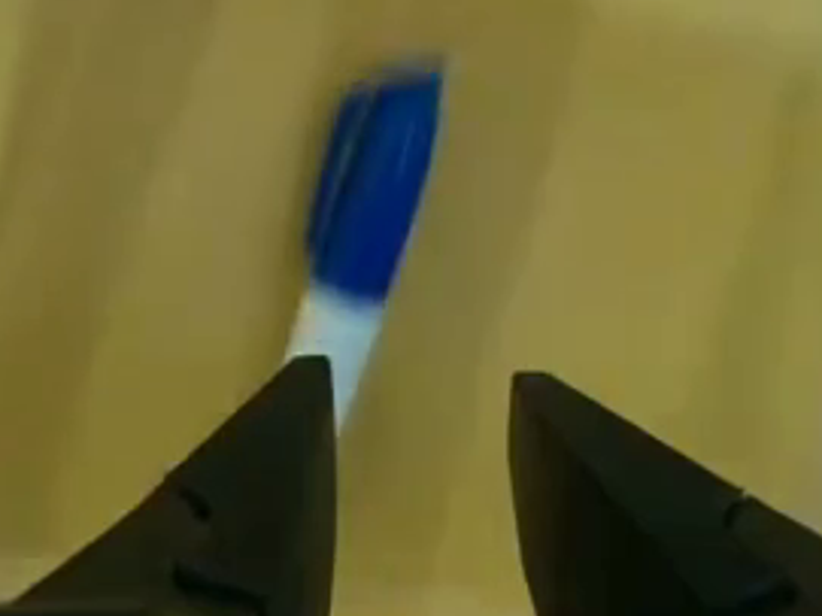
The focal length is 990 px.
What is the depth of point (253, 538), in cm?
6.7
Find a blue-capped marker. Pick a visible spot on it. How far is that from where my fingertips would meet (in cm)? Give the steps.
Where the fingertips would meet: pixel (433, 411), depth ≈ 11.0 cm
Blue-capped marker: pixel (377, 156), depth ≈ 14.8 cm
Ahead = object depth − fingertip depth = 14.8 − 11.0 = 3.8 cm
Right of the fingertips ≈ -0.5 cm
Down from the fingertips ≈ -3.2 cm
Total distance = √(ahead² + right² + down²) = √(3.8² + (-0.5)² + (-3.2)²) = 5.0 cm
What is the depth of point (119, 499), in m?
0.15
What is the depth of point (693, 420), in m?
0.19
